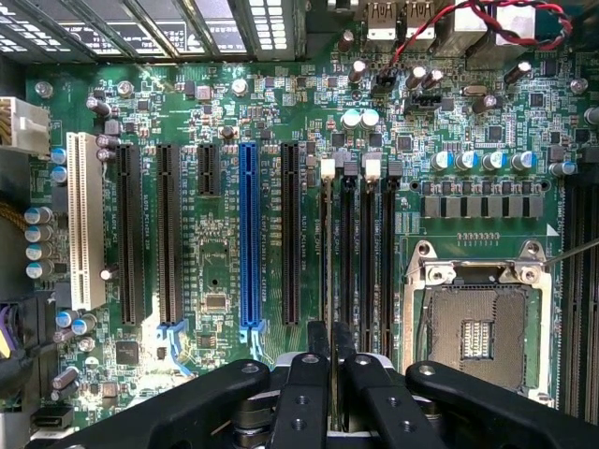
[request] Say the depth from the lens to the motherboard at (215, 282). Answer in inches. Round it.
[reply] 7 in.
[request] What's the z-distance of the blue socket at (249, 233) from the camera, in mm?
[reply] 180 mm.
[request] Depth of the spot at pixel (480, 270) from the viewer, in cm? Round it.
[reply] 19 cm.
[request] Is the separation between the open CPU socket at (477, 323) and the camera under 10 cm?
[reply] No.
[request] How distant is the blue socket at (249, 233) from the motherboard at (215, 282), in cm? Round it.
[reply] 3 cm.
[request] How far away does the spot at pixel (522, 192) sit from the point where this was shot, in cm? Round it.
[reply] 18 cm.
